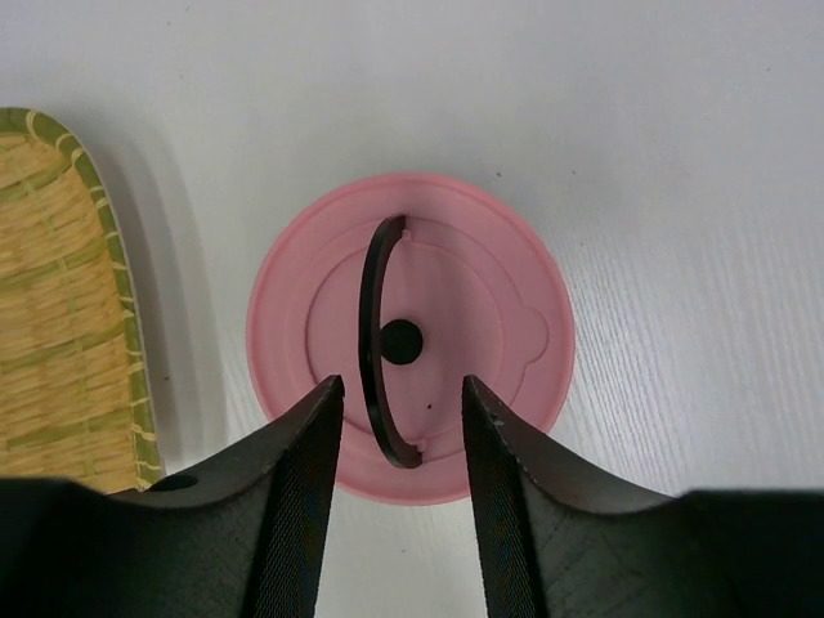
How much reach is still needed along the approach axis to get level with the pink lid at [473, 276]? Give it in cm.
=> 5.0 centimetres.
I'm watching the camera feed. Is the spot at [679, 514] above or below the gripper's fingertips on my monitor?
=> Below.
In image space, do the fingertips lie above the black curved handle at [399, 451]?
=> Yes.
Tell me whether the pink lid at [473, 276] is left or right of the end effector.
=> Right.
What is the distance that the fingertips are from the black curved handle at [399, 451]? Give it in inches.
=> 1.2 inches.
